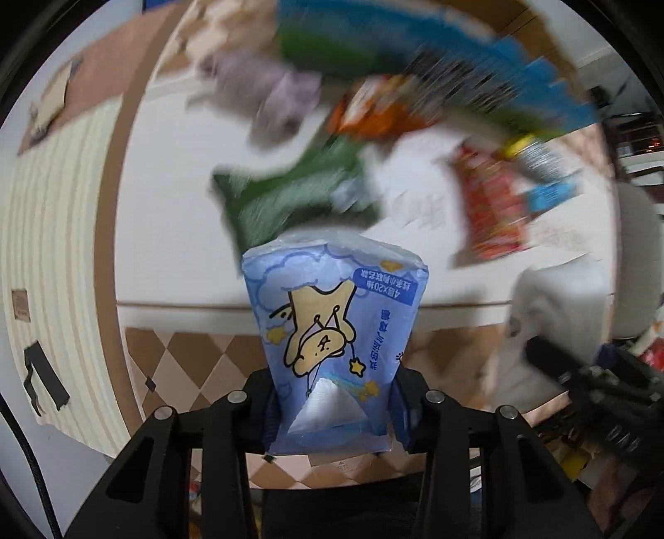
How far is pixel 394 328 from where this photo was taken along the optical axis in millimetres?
91

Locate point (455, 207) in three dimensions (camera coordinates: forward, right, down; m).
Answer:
(0.204, 0.109, -0.067)

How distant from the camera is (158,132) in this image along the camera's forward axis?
0.525 ft

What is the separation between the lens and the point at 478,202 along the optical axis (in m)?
0.205

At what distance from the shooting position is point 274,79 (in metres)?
0.171

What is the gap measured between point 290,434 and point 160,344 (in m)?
0.156

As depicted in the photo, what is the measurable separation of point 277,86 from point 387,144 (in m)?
0.113

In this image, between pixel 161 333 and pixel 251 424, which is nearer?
pixel 251 424

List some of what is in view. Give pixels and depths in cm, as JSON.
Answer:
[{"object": "blue tissue pack", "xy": [334, 332], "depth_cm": 9.5}]

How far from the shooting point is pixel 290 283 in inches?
3.31

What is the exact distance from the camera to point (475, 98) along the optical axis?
0.189 metres

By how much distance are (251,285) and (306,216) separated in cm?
11.5

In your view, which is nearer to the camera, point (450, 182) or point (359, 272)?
point (359, 272)

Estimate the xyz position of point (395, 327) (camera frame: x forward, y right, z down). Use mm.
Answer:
(91, 23, 17)

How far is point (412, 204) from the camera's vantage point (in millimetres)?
198

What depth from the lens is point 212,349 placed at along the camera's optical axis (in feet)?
0.602

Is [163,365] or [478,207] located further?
[478,207]

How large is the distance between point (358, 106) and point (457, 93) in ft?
0.412
